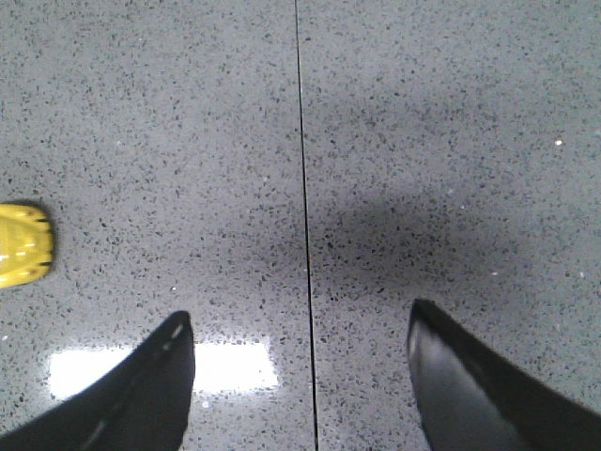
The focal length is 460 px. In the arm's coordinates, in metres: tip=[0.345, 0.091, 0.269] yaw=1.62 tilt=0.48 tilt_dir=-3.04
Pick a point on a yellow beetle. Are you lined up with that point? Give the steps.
Yellow beetle: pixel (25, 235)
Going straight down, the gripper lands at: (315, 300)
Gap right in the image ≈ -0.162 m
Gap up in the image ≈ 0.041 m
Image right, in the arm's axes = (cos(yaw), sin(yaw)) = (cos(1.62), sin(1.62)) = (-0.049, 0.999)
Image up, in the arm's axes = (-sin(yaw), cos(yaw)) = (-0.999, -0.049)
Move = gap right * image right + gap up * image up = -0.162 * (-0.049, 0.999) + 0.041 * (-0.999, -0.049) = (-0.033, -0.164) m
Goal = tip + move = (0.345, 0.091) + (-0.033, -0.164) = (0.312, -0.073) m
Length of the move = sqrt((-0.033)^2 + (-0.164)^2) = 0.167 m
Lined up (within 0.02 m)? 0.167 >= 0.02, so no
